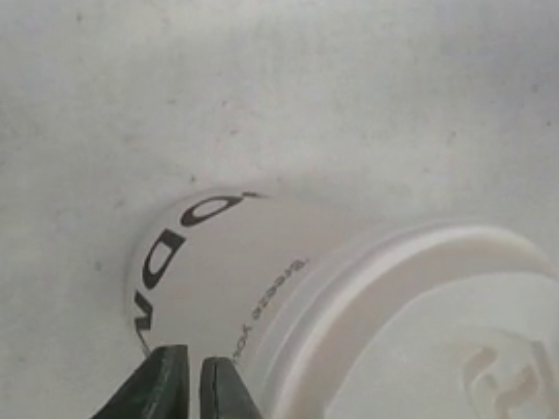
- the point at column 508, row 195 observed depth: 33 centimetres.
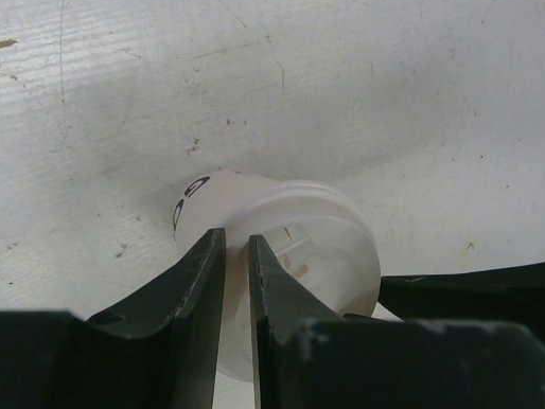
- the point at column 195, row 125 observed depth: 25 centimetres.
